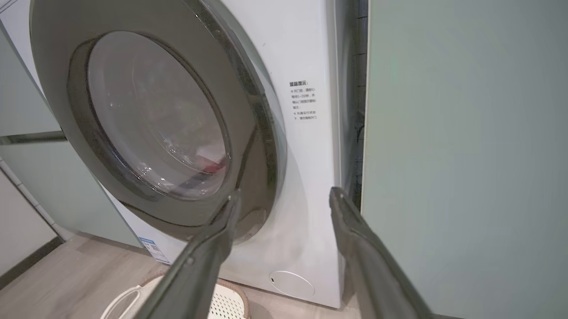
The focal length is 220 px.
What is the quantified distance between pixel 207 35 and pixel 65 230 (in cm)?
123.7

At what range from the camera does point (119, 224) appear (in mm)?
648

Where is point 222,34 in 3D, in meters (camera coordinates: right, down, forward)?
(-0.066, -0.139, 0.233)

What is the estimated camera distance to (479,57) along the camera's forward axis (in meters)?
0.20

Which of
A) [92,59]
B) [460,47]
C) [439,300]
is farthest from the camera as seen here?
[439,300]

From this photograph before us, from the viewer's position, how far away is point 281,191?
1.134 ft

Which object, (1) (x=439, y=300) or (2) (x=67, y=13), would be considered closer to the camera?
(2) (x=67, y=13)

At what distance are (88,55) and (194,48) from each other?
0.764ft

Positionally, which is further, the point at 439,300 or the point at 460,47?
the point at 439,300

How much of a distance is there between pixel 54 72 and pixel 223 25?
0.35 m

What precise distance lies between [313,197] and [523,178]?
256 mm

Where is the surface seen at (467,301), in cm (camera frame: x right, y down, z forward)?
(32.8, 24.8, 36.5)

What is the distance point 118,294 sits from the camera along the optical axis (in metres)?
0.66

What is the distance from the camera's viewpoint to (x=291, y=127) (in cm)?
28.6

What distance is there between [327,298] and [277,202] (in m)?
0.29

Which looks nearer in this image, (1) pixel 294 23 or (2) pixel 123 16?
(1) pixel 294 23

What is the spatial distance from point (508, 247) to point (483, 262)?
0.146ft

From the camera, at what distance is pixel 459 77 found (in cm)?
20.8

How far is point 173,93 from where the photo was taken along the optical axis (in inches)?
14.07

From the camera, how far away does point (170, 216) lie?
1.517 ft

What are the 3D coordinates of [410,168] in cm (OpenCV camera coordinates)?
(16.2, 0.9, 27.2)

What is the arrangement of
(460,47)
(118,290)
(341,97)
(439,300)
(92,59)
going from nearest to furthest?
1. (460,47)
2. (341,97)
3. (92,59)
4. (439,300)
5. (118,290)

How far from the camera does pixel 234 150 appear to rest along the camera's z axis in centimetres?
32.1
